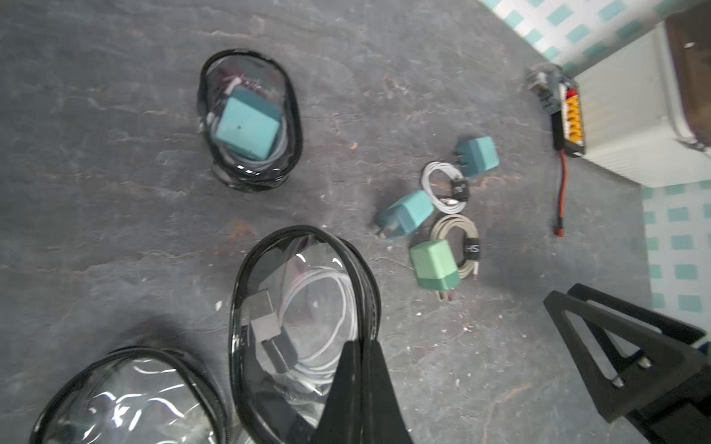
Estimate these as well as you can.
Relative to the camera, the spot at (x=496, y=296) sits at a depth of 33.1 cm.
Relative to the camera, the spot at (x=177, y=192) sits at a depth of 20.0 cm.
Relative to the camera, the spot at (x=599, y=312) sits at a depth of 19.0 cm.
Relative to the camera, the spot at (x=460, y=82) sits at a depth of 36.6 cm.
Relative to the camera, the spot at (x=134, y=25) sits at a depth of 20.5 cm.
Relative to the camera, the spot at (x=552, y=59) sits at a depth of 53.0 cm.
